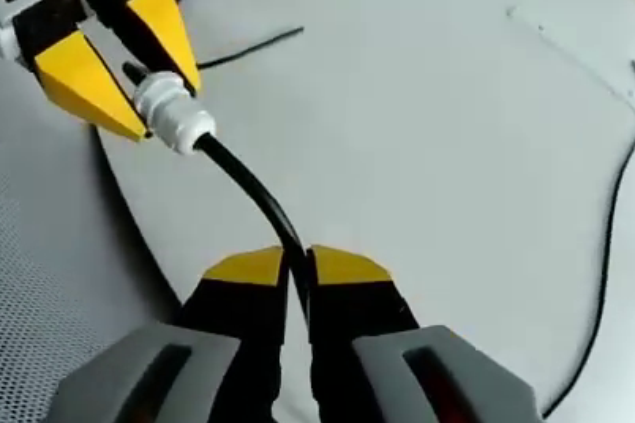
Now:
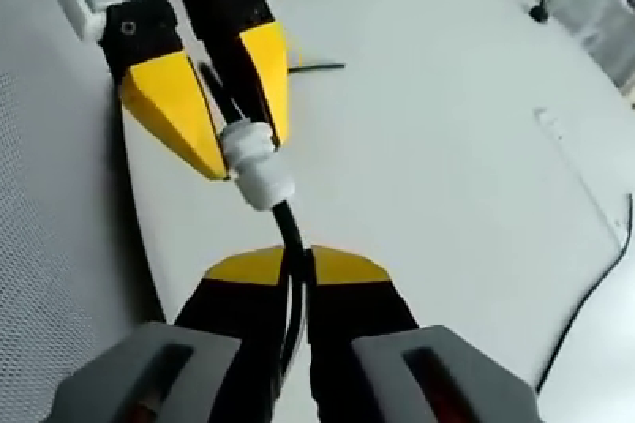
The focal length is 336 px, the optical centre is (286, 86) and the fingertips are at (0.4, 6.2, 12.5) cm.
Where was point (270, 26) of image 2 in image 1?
out of view
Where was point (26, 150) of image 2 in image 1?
[23, 207]
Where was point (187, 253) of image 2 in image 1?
[195, 253]
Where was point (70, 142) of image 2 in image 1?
[62, 189]
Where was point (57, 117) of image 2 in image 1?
[44, 170]
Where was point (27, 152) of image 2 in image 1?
[25, 208]
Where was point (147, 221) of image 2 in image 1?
[153, 237]
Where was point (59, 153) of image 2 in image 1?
[54, 202]
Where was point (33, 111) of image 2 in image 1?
[21, 171]
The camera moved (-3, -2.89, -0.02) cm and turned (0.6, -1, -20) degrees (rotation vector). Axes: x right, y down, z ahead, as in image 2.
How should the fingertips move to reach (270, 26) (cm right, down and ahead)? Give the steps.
In image 1: out of view, so can't triangulate
Depth ≈ 13.3 cm
Right of the camera = (x - centre x) × depth / focal length = (270 - 286) × 13.3 / 336 = -0.6 cm
Down from the camera = (y - centre y) × depth / focal length = (26 - 86) × 13.3 / 336 = -2.4 cm
Offset = (right, down, depth) - fingertips = (-0.6, -2.4, 13.3) - (0.4, 6.2, 12.5) = (-1.0, -8.6, 0.8) cm
Is that point where the fingertips would close? no
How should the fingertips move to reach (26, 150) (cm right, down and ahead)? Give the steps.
In image 1: (23, 207)
Lens distortion: too large to triangulate
Depth ≈ 19.1 cm
Right of the camera ≈ -19.4 cm
Down from the camera ≈ 4.8 cm
Offset = (right, down, depth) - fingertips = (-19.4, 4.8, 19.1) - (0.4, 6.2, 12.5) = (-19.8, -1.4, 6.6) cm
Is that point where the fingertips would close? no
